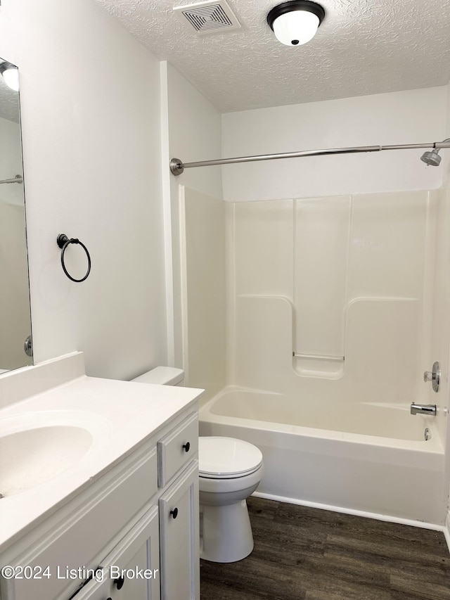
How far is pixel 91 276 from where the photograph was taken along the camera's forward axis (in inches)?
70.6

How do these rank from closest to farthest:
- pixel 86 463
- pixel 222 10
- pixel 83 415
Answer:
pixel 86 463, pixel 83 415, pixel 222 10

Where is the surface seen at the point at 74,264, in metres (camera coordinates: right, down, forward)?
(-0.59, -0.14, 1.69)

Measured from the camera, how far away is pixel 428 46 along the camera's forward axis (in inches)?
82.2

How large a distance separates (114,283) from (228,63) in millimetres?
1317

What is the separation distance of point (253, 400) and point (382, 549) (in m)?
1.32

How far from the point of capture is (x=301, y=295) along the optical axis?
3061 mm

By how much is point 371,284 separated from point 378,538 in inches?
58.8

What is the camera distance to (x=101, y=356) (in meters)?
1.87

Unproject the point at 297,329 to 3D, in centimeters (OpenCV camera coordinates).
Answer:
(52, 21, 310)

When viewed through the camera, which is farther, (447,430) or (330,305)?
(330,305)

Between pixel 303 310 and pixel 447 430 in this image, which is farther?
pixel 303 310

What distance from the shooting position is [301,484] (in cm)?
240

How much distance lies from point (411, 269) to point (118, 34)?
83.5 inches

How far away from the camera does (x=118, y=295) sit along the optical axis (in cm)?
198

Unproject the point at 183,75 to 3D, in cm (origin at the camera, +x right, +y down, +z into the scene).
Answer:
(-23, -127, 246)

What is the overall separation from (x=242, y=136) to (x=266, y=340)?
4.86ft

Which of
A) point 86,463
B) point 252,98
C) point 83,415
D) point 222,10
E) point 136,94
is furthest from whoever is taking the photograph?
point 252,98

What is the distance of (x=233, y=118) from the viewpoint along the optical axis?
10.2ft

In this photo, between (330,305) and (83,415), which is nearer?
(83,415)

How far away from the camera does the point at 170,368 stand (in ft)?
7.41

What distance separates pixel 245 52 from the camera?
2146 millimetres

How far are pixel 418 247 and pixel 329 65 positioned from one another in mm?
1232
